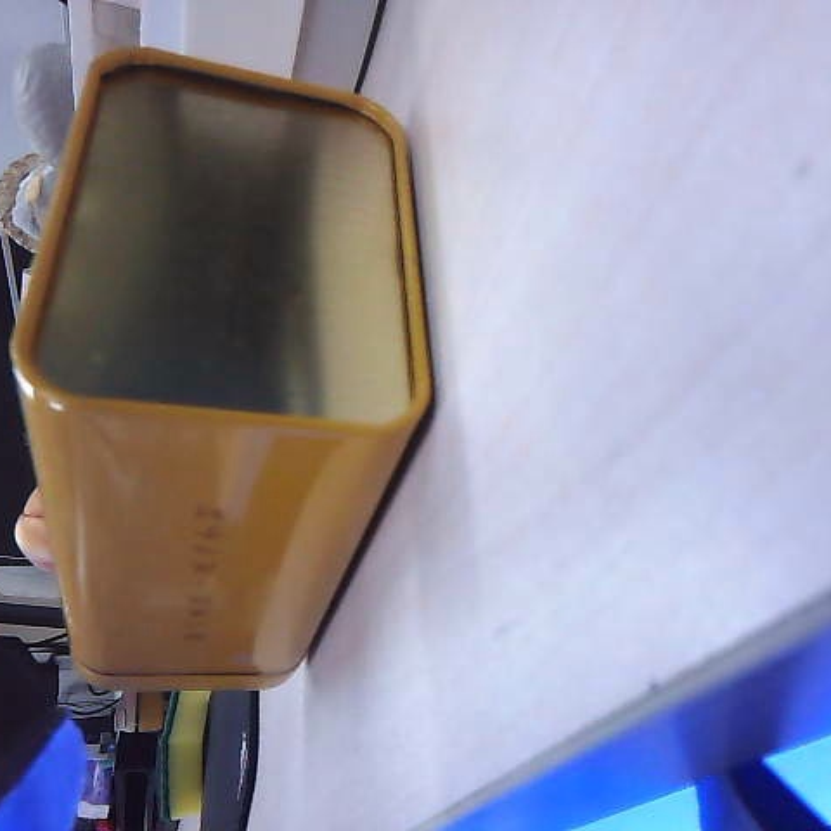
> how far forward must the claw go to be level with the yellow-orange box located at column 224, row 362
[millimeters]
Roughly 41 millimeters ahead of the tips.
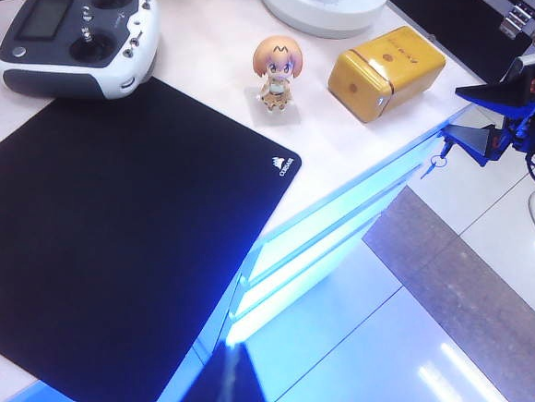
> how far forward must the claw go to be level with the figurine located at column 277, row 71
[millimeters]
Roughly 399 millimeters ahead of the tips.
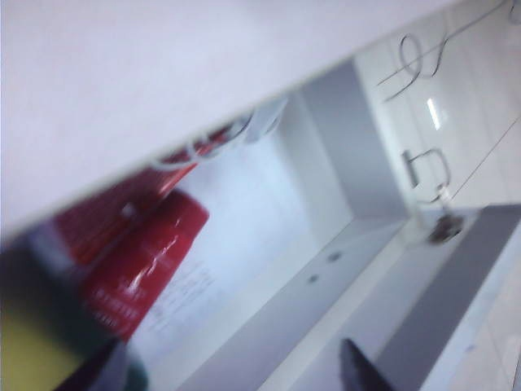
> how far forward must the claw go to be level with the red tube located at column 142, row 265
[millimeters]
Roughly 111 millimeters ahead of the tips.
